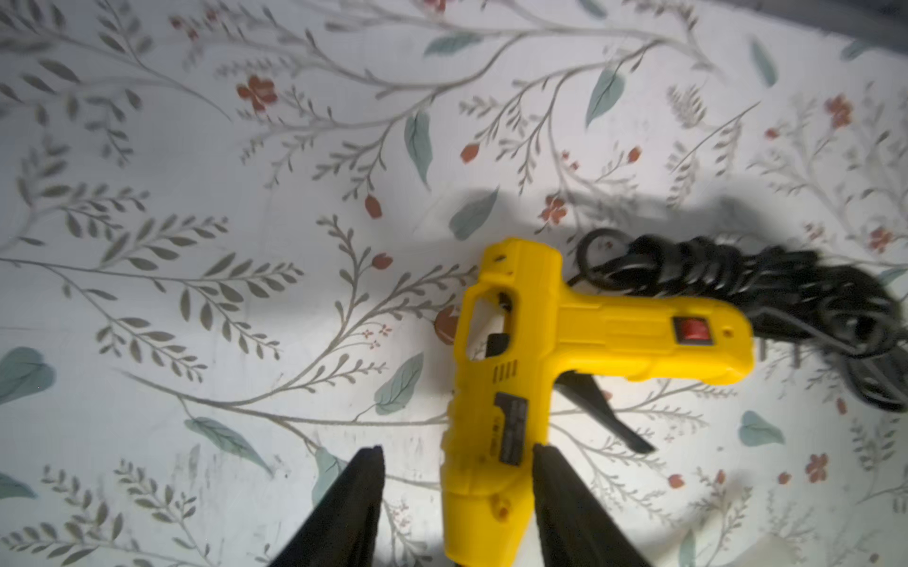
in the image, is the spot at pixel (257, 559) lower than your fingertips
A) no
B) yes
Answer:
B)
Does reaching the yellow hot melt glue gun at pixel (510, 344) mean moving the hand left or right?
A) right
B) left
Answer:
A)
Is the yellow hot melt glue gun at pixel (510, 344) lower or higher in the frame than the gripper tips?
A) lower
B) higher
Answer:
B)
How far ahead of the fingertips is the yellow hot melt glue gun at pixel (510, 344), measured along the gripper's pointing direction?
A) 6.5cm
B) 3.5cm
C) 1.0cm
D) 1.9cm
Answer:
B)
